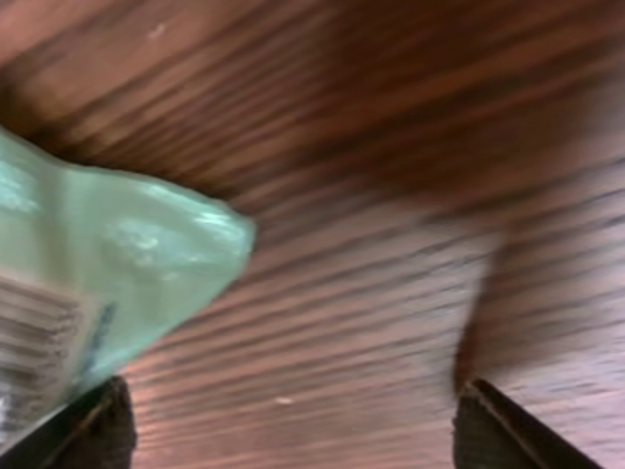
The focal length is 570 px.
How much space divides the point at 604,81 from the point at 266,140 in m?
0.047

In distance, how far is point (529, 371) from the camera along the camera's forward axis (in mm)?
100

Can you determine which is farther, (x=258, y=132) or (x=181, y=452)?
(x=181, y=452)

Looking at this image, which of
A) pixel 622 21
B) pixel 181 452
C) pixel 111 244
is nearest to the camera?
pixel 622 21

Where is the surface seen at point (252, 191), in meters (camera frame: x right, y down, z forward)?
(-0.010, -0.007, 0.091)

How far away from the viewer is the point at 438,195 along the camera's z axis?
8.5 cm

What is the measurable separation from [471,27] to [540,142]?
0.019 meters

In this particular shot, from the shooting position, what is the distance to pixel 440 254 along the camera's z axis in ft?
0.298

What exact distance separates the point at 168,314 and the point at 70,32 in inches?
1.85

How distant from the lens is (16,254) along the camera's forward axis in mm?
84

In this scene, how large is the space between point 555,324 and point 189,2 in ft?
0.246

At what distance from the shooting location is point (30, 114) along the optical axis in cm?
9.2

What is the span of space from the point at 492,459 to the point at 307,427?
0.047m

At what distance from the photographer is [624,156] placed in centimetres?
7.7

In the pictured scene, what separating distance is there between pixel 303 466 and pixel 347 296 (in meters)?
0.049

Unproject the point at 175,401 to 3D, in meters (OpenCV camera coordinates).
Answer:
(-0.030, 0.036, 0.124)

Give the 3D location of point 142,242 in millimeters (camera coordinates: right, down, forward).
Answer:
(-27, 1, 91)

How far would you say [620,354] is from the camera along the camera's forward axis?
9.4 cm

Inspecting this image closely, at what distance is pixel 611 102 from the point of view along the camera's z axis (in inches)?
2.89

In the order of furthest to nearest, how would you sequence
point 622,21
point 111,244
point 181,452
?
point 181,452 → point 111,244 → point 622,21

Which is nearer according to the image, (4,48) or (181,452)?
(4,48)

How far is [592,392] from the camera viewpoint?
0.099 metres

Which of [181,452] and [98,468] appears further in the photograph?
[181,452]
